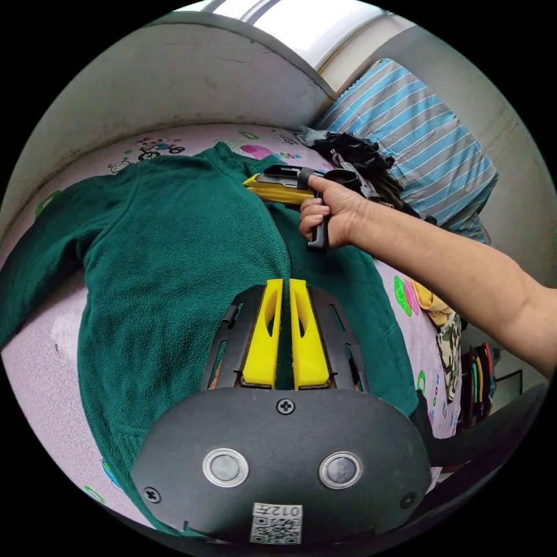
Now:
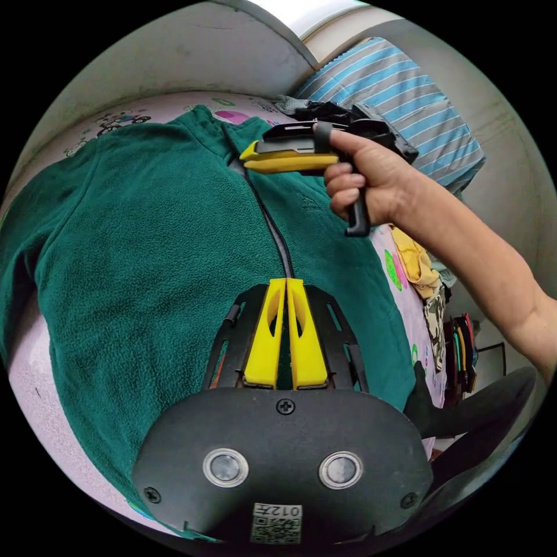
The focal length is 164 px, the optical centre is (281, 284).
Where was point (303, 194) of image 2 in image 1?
hidden
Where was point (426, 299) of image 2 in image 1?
[440, 326]
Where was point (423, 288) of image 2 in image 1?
[436, 314]
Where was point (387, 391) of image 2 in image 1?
hidden
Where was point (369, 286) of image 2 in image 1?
[368, 301]
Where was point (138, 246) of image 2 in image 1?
[170, 245]
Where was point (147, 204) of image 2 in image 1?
[178, 216]
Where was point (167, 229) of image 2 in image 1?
[192, 236]
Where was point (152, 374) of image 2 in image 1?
[162, 335]
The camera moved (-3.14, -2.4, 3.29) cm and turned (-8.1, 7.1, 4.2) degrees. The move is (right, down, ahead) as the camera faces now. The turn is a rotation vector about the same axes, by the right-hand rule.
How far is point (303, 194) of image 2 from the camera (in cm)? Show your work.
Match in image 1: hidden, so can't triangulate
Depth by eye ≈ 27.4 cm
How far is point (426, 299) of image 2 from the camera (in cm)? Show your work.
Match in image 1: (440, 326)
Lens distortion: too large to triangulate
Depth by eye ≈ 60.2 cm
